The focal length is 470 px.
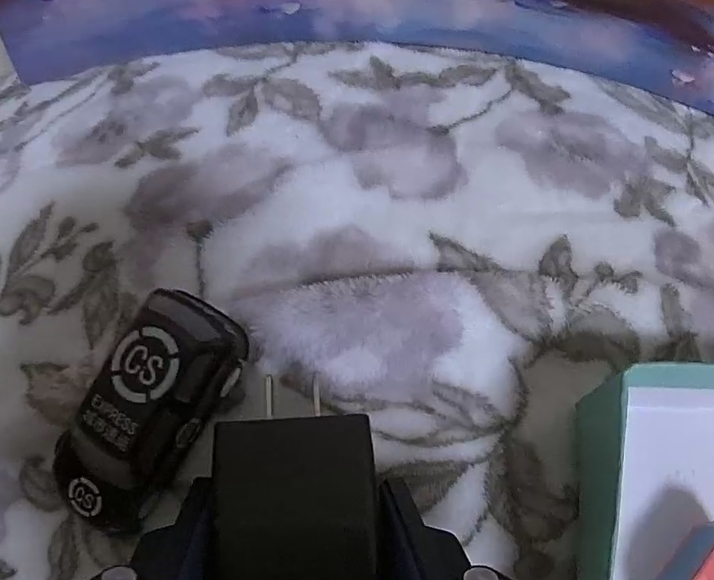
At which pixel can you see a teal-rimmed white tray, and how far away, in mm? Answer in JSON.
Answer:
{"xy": [599, 425], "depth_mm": 108}

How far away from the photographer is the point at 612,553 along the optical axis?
83mm

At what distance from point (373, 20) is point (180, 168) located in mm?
128

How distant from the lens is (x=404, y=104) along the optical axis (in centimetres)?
19.8

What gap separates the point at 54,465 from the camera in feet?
0.350

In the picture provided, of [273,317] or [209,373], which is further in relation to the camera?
[273,317]

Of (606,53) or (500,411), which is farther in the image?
(606,53)

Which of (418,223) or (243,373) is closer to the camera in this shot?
(243,373)

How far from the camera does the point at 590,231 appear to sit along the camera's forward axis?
0.539ft

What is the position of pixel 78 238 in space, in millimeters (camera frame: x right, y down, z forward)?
(-111, -25, 166)

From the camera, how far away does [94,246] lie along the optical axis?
0.536ft

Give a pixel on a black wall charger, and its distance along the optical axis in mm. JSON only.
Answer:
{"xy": [294, 555], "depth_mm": 88}

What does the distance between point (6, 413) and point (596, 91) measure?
1.006 ft

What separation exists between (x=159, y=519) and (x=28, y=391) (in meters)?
0.061

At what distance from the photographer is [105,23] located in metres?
0.212

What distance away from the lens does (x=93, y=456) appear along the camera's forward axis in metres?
0.101

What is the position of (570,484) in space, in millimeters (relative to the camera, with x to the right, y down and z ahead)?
(65, 54, 120)

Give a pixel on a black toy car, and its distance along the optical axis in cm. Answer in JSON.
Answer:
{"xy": [149, 417], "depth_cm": 10.2}

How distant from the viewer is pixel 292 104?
199mm

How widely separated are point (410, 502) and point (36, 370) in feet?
0.443
